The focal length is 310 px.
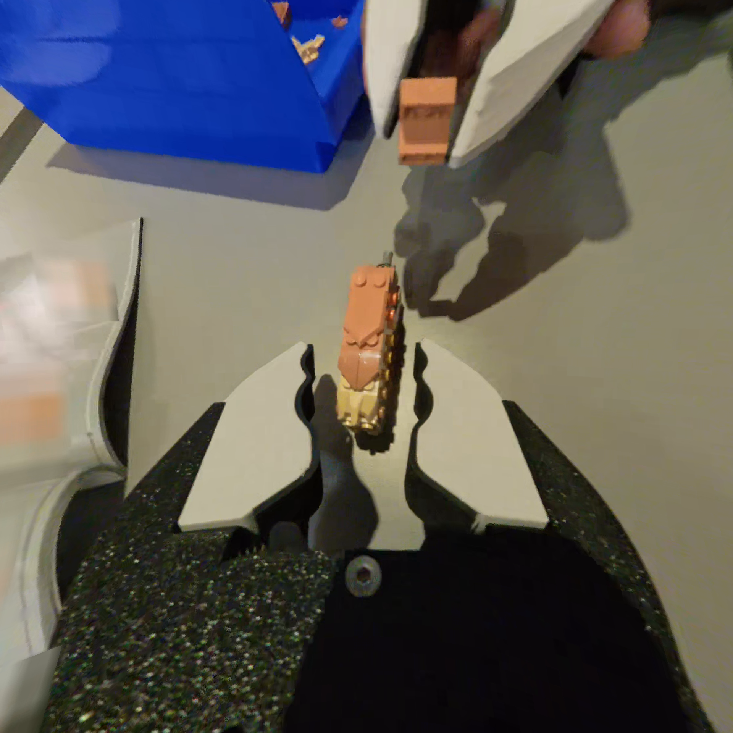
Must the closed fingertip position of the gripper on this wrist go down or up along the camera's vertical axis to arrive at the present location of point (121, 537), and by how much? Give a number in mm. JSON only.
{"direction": "down", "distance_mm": 42}

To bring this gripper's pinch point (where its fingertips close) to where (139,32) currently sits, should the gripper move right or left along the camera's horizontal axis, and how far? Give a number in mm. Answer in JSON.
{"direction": "left", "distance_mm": 118}

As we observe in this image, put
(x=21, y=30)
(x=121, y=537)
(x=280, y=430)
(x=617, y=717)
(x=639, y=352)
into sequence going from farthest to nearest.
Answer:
(x=21, y=30) → (x=639, y=352) → (x=280, y=430) → (x=121, y=537) → (x=617, y=717)

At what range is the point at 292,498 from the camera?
0.226 ft

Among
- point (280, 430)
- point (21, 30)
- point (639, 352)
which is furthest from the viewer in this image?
point (21, 30)

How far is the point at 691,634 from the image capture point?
0.355ft

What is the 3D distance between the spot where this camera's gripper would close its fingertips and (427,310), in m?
0.05

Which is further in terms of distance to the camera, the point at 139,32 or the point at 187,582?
the point at 139,32

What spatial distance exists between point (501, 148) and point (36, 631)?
1.106 feet

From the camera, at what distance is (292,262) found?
0.20 metres

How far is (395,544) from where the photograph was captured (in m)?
0.13

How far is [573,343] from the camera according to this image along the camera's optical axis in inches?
5.91

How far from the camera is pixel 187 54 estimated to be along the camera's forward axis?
0.540 feet

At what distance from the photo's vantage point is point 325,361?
0.555 feet

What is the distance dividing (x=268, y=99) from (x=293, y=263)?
0.292 ft

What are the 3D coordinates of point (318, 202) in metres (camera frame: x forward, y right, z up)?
(0.211, -0.033, 0.112)

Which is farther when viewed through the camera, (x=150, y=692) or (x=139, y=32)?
(x=139, y=32)

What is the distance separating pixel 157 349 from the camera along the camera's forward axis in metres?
0.19

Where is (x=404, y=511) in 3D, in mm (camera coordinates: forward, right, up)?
(137, 17, -65)

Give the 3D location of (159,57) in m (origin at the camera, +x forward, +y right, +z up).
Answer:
(0.172, -0.116, 0.173)

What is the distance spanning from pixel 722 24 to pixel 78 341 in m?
0.47

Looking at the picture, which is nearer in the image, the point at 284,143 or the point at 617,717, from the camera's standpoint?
the point at 617,717

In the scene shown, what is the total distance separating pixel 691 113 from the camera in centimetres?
18.5

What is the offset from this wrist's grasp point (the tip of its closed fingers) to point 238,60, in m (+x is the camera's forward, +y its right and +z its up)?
(0.015, -0.065, 0.149)

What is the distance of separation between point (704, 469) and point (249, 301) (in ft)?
0.77

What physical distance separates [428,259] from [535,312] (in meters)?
0.07

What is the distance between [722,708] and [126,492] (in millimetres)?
255
